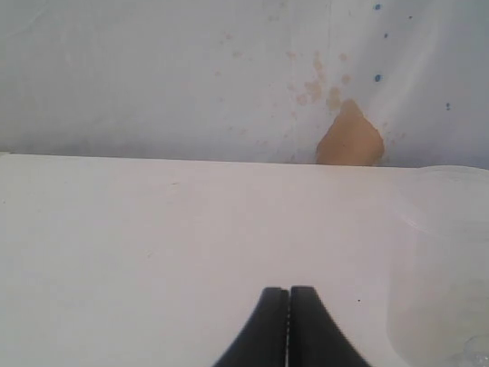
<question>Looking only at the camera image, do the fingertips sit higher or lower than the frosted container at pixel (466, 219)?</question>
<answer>lower</answer>
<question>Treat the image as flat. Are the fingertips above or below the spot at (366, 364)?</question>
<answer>above</answer>
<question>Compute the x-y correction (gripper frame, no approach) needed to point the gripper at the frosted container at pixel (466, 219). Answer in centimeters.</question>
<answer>right 12.2 cm and down 5.0 cm</answer>
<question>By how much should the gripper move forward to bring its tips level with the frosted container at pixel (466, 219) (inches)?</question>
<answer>6.8 in</answer>
